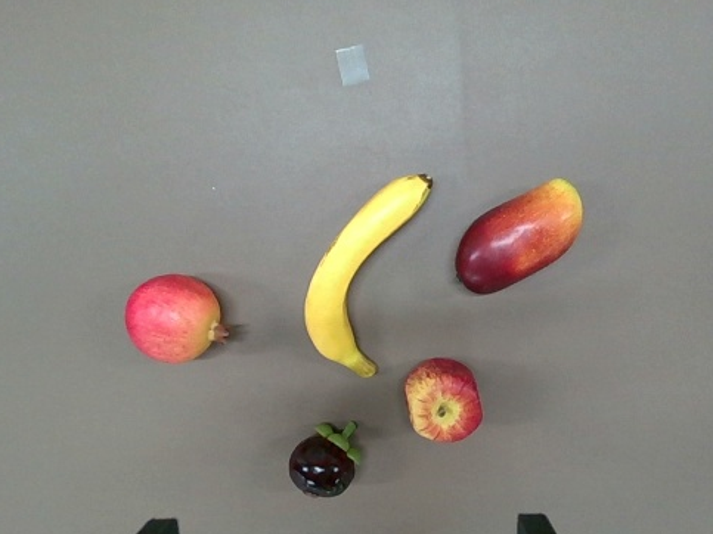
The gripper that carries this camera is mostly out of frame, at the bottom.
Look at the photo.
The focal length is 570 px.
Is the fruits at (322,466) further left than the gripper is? Yes
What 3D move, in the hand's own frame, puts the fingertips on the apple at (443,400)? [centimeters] 5.7 cm right, 4.0 cm down, 32.1 cm forward
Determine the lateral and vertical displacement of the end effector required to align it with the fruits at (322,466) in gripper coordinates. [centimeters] 5.0 cm left, 10.7 cm down
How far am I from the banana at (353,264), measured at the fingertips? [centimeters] Around 34.4 cm
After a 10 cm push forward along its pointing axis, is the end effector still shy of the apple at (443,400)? Yes
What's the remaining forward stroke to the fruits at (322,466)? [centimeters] Around 34.4 cm
